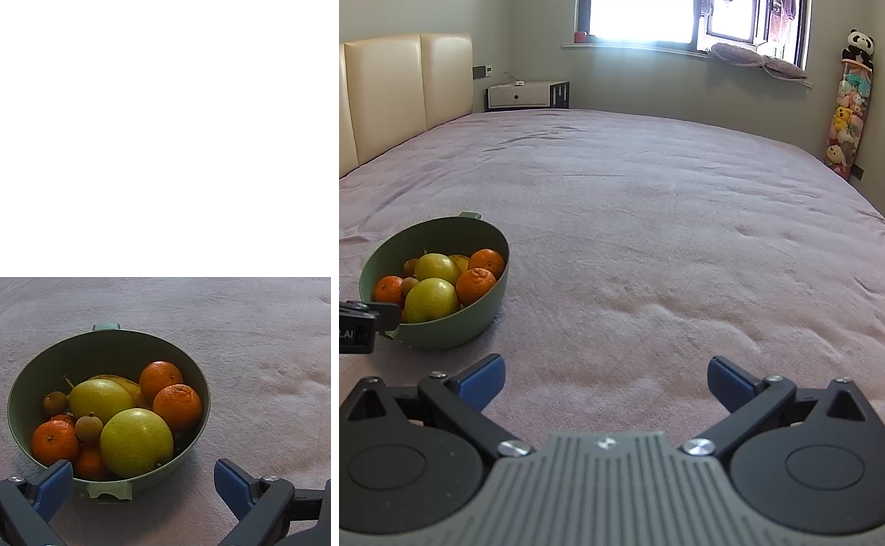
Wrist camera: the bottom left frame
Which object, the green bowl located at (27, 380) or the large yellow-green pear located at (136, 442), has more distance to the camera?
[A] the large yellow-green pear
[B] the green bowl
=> [B] the green bowl
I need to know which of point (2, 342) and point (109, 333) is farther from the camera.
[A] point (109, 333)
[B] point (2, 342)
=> [B] point (2, 342)
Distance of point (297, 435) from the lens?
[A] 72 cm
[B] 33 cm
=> [B] 33 cm
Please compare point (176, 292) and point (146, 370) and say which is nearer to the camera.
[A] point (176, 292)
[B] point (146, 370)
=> [B] point (146, 370)
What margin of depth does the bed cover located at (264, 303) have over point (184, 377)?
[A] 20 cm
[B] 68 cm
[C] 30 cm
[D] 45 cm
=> [A] 20 cm
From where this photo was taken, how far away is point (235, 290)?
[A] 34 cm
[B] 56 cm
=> [B] 56 cm
